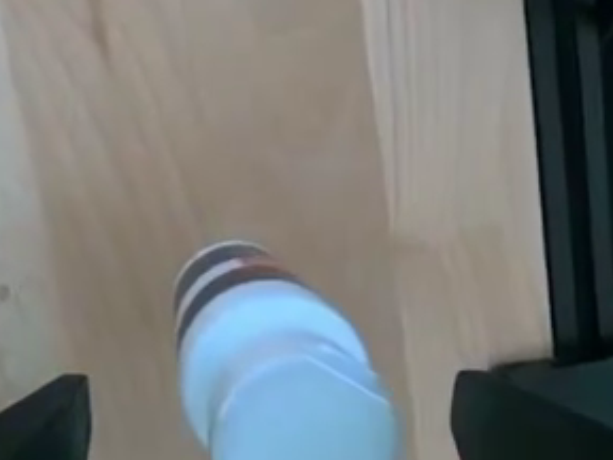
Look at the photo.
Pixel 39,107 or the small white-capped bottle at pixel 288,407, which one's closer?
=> The small white-capped bottle at pixel 288,407.
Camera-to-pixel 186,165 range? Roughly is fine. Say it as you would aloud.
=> One hundred eighty-four millimetres.
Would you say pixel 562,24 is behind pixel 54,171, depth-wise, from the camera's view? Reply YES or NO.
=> YES.
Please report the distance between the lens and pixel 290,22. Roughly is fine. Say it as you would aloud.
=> One hundred eighty-seven millimetres.
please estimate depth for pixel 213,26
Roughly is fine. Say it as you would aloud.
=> One hundred eighty-three millimetres.
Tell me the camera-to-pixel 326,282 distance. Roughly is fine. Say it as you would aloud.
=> One hundred ninety-six millimetres.
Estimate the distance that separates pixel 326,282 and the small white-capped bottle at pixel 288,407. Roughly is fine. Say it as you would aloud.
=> One hundred two millimetres.
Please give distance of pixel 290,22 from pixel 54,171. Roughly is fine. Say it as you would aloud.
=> Seventy-four millimetres.
